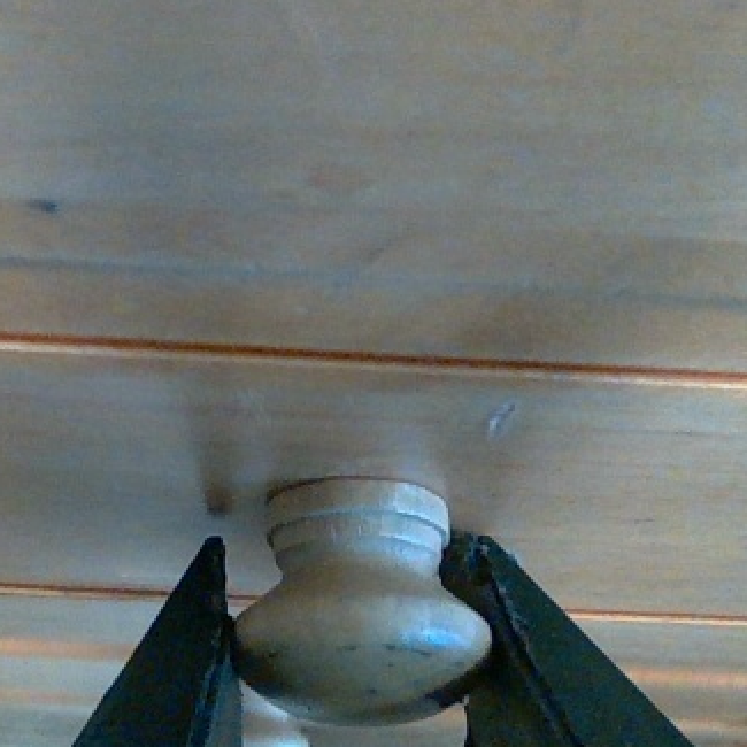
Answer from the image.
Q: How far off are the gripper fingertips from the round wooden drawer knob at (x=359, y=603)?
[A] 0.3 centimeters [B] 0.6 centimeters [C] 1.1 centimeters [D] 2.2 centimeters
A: D
